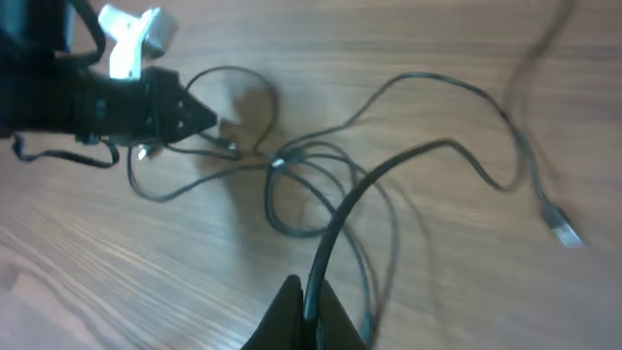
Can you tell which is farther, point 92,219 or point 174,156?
point 92,219

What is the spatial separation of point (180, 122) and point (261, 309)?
0.208 meters

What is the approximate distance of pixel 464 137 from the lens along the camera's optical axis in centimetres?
27.9

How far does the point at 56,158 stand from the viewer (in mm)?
518

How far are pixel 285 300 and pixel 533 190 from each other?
258mm

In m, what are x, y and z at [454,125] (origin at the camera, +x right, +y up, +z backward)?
(0.132, 0.044, -0.284)

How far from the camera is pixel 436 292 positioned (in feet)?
0.867

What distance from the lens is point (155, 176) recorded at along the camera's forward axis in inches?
16.52

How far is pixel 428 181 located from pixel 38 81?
316 millimetres

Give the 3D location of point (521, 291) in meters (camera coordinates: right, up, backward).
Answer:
(0.165, -0.091, -0.242)

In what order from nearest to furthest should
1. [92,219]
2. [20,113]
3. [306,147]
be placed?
1. [20,113]
2. [306,147]
3. [92,219]

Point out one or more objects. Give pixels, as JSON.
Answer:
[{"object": "cable strand", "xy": [335, 228]}]

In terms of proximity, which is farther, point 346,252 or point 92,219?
point 92,219

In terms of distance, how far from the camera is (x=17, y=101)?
0.710 ft

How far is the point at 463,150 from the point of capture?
0.909 feet

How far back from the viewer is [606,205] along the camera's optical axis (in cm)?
23.1

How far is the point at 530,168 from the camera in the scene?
255 millimetres

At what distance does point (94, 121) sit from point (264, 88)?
18.2 cm
